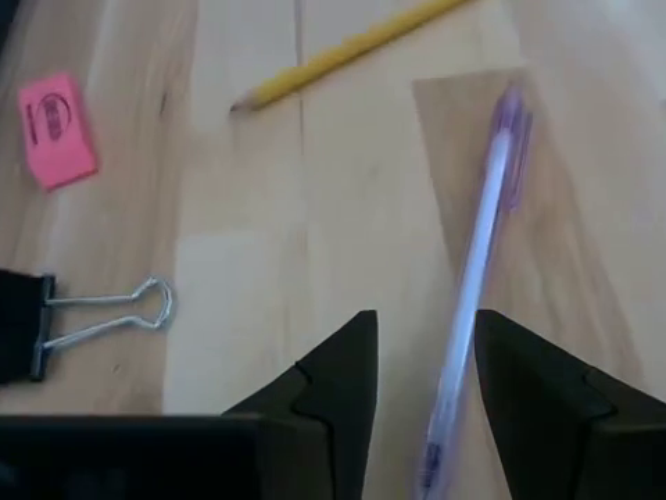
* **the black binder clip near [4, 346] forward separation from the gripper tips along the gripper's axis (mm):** 11
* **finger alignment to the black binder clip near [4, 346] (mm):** left 118, down 11
